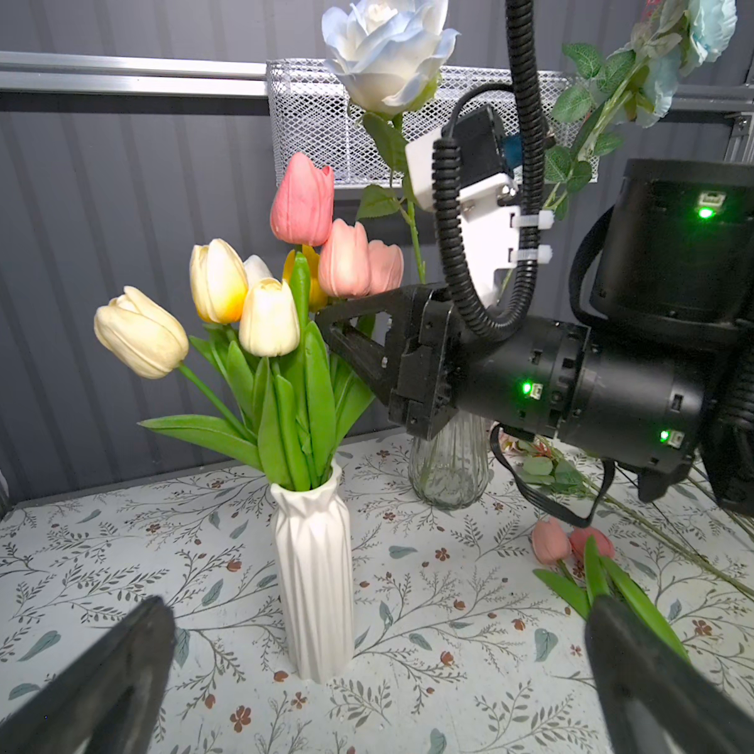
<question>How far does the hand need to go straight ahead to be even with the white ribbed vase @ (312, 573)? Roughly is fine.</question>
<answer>15 centimeters</answer>
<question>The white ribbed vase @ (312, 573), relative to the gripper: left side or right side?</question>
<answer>left</answer>
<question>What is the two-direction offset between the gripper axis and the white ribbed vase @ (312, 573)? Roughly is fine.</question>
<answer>5 centimeters left, 17 centimeters down</answer>
